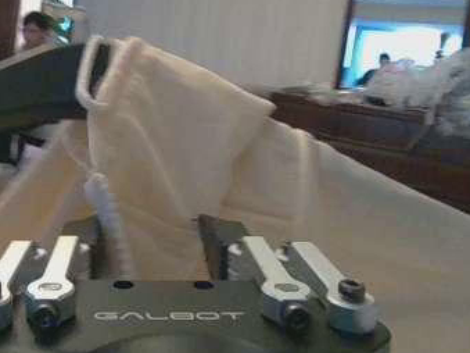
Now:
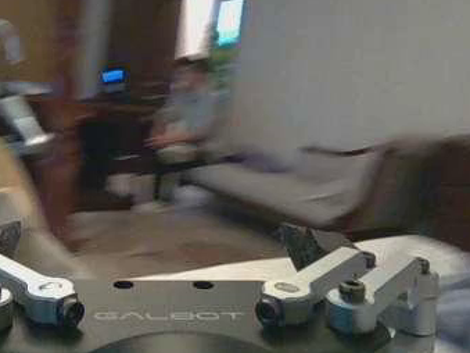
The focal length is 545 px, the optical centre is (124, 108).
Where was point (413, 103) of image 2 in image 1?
[249, 59]
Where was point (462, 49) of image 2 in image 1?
[290, 10]
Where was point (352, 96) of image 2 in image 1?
[194, 53]
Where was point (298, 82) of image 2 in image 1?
[144, 39]
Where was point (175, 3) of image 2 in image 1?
out of view
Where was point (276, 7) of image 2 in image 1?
out of view
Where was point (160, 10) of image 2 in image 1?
out of view
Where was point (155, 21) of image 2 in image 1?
out of view
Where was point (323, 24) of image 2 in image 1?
out of view
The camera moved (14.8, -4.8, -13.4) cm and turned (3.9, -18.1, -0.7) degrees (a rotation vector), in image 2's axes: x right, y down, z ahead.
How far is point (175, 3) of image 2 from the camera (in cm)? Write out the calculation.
Match in image 1: out of view, so can't triangulate
Depth by eye: about 564.8 cm
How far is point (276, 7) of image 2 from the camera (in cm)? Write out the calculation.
Match in image 1: out of view, so can't triangulate
Depth by eye: about 452.3 cm
